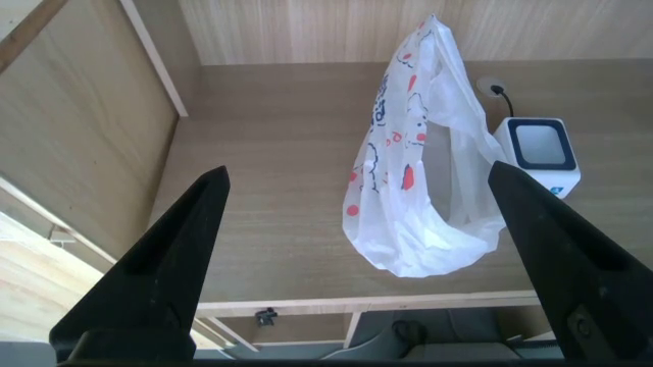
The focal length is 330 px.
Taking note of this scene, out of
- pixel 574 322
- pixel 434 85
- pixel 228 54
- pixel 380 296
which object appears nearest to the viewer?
pixel 574 322

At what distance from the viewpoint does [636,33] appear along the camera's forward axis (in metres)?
0.66

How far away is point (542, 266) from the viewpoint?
0.313 feet

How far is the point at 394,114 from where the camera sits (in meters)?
0.44

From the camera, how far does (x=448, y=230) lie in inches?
14.10

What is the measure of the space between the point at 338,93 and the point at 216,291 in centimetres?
40.7

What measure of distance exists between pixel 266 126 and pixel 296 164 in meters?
0.10

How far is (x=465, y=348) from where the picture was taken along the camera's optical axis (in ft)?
3.45

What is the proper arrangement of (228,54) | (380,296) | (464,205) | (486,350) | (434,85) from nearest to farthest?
(380,296) → (464,205) → (434,85) → (228,54) → (486,350)

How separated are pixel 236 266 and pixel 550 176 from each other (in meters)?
0.45

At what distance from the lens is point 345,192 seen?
521 millimetres

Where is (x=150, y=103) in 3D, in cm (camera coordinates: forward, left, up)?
(52.8, 26.4, 13.4)

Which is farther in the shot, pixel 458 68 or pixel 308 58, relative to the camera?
pixel 308 58

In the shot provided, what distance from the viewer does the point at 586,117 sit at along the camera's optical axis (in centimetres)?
61.7

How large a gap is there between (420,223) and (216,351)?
0.88 meters

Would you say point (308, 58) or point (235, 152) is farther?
point (308, 58)

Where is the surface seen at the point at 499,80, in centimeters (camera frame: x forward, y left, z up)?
(66.9, -34.9, 21.7)

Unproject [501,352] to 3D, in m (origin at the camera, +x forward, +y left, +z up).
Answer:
(1.048, -0.553, -0.499)

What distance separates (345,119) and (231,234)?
28.1 cm

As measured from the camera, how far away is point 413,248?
1.305ft

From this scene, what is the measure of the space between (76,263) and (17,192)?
13.4 cm

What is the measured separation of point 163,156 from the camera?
56.9cm

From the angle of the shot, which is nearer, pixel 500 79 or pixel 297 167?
pixel 297 167
